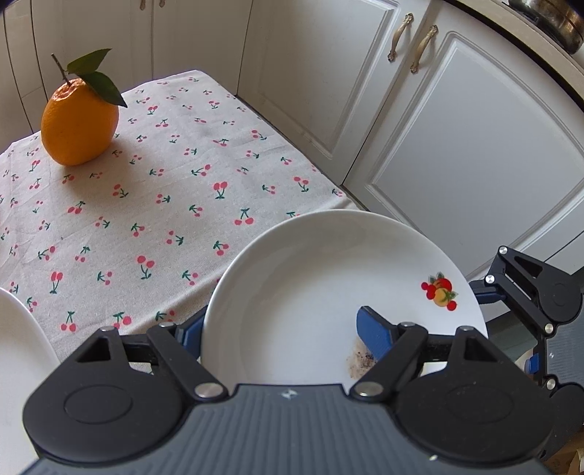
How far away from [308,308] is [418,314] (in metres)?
0.079

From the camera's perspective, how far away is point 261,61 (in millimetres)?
852

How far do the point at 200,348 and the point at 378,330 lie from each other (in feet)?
0.273

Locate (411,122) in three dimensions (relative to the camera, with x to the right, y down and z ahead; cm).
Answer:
(30.9, -31.0, 58.9)

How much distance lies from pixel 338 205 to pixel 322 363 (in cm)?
14.2

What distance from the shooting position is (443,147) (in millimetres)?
555

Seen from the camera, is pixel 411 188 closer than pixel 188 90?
No

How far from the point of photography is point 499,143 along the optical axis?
0.433m

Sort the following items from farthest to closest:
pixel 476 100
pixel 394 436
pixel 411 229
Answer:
pixel 476 100
pixel 411 229
pixel 394 436

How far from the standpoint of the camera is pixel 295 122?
905 mm

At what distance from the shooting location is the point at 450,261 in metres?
0.164

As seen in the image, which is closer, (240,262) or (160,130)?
(240,262)

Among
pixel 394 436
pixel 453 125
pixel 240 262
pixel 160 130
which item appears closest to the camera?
pixel 394 436

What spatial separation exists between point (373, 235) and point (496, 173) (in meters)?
0.542

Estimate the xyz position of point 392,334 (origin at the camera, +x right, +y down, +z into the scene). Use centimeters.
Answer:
(4.4, 3.8, 10.7)

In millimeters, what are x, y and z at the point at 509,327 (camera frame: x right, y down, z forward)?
(633, 236, 564)

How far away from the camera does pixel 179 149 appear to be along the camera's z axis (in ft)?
0.764

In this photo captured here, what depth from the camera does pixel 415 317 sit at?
0.169 m

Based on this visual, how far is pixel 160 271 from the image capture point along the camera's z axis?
0.170 meters

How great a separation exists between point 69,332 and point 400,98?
0.749 meters

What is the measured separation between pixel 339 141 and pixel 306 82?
0.749 feet

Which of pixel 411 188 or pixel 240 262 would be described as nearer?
pixel 240 262

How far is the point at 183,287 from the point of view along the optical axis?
0.551 ft
